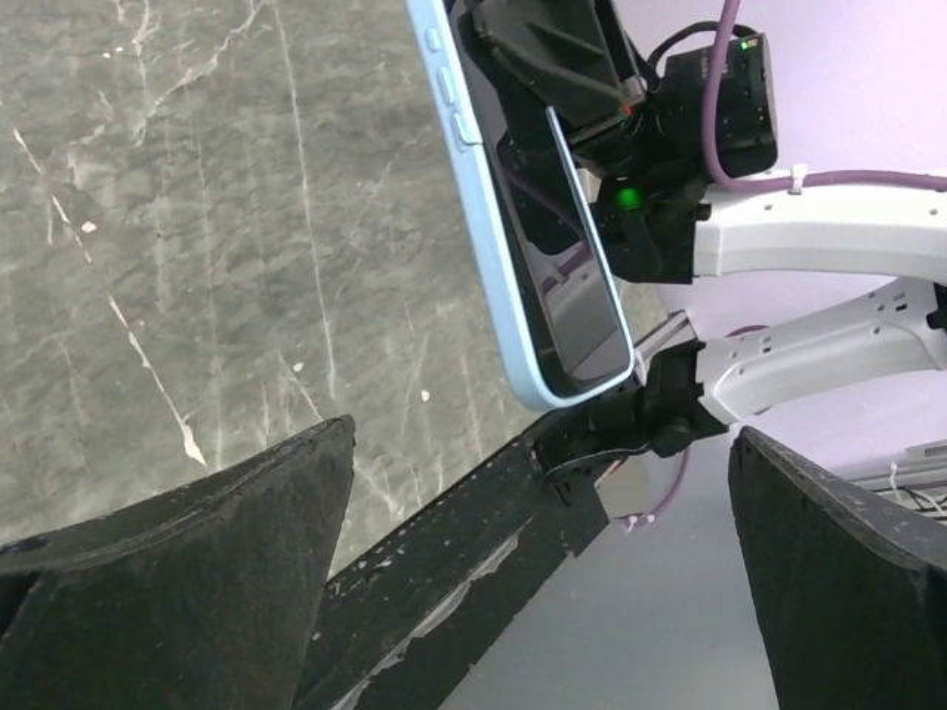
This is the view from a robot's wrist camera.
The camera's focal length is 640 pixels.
Input: Ignoring left-right and up-down, how far ahead of the fingers along the approach axis is the phone near (565,340)? A rough figure will do.
Output: 2 in.
Input: distance from fingertips to the blue case near (469,161)? A rough figure will do.
Output: 3 in.
